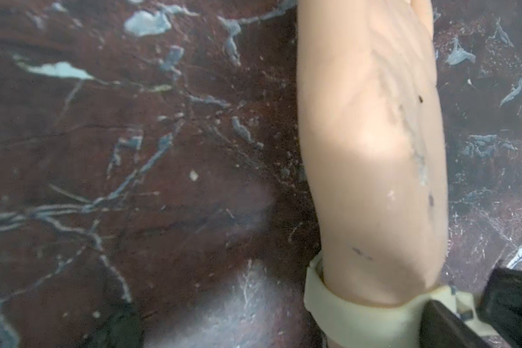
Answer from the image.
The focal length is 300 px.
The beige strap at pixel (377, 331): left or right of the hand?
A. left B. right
B
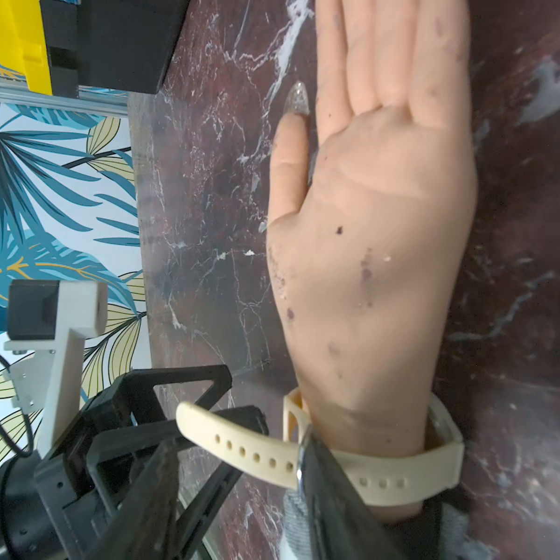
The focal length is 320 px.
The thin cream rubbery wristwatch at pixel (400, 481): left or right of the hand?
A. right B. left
A
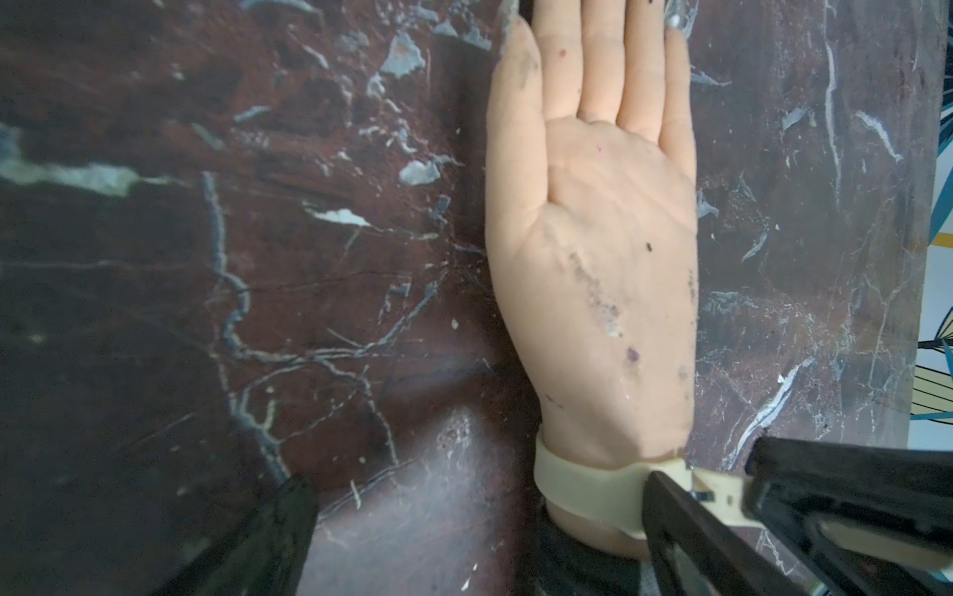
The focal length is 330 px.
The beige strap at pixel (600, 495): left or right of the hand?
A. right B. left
A
